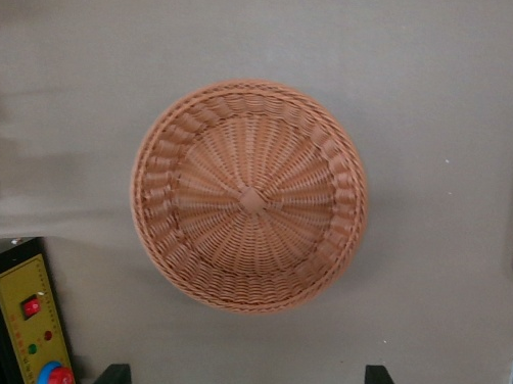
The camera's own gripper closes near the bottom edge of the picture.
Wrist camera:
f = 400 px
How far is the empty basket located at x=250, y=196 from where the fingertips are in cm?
38.6 centimetres
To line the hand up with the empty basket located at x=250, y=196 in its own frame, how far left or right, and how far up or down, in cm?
left by 2.6 centimetres, up by 5.4 centimetres
